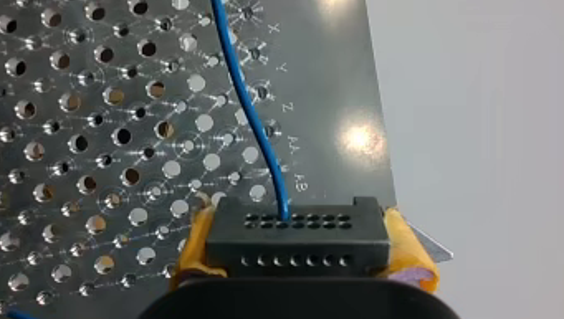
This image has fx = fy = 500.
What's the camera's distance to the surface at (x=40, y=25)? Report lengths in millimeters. approx. 235 mm
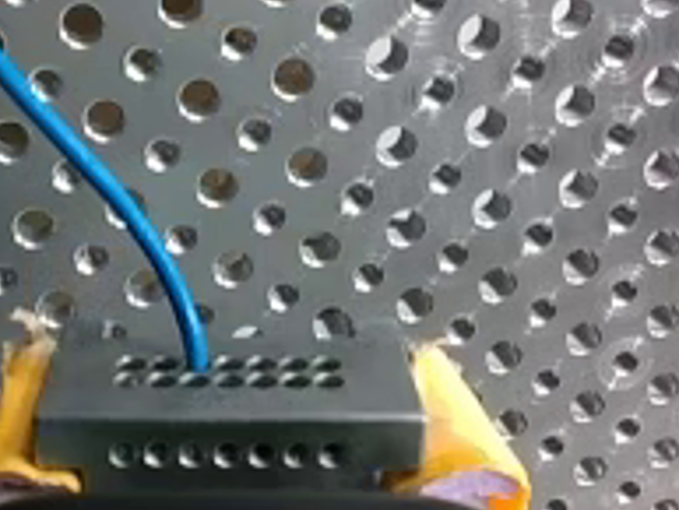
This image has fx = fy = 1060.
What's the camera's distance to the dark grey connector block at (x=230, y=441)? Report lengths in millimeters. approx. 108 mm
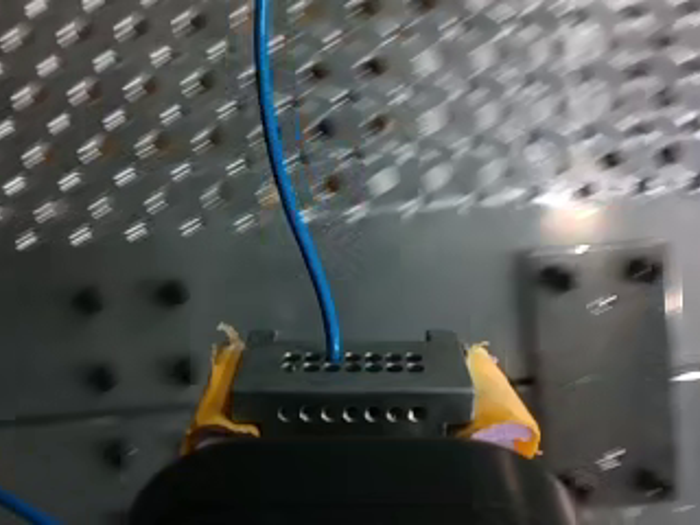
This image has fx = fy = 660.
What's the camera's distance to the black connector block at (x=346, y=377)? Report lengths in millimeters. approx. 110 mm
